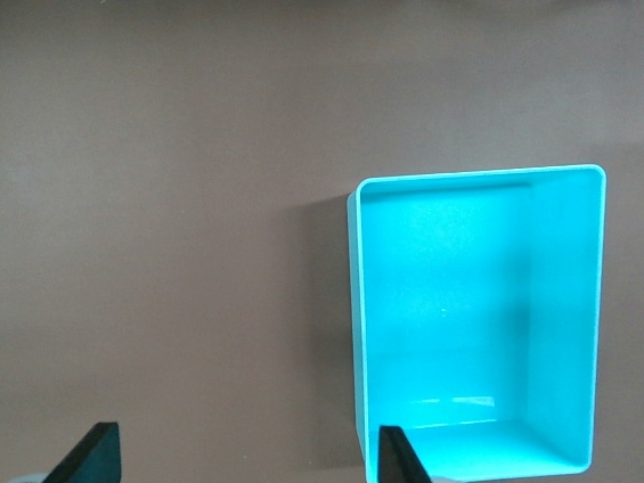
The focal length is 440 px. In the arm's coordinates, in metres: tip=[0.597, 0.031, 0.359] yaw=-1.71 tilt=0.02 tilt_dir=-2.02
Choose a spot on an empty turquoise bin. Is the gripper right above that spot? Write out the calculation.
Empty turquoise bin: at (473, 284)
Where the gripper would land: (264, 288)
Offset right in the image ≈ 0.252 m
Offset up in the image ≈ 0.003 m
Image right, in the arm's axes = (cos(yaw), sin(yaw)) = (cos(-1.71), sin(-1.71)) = (-0.139, -0.990)
Image up, in the arm's axes = (-sin(yaw), cos(yaw)) = (0.990, -0.139)
Move = offset right × image right + offset up × image up = 0.252 × (-0.139, -0.990) + 0.003 × (0.990, -0.139) = (-0.032, -0.250) m
New position = tip + move = (0.597, 0.031) + (-0.032, -0.250) = (0.565, -0.219) m
Length of the move = √((-0.032)² + (-0.250)²) = 0.252 m
Lined up (within 0.02 m)? 0.252 ≥ 0.02, so no
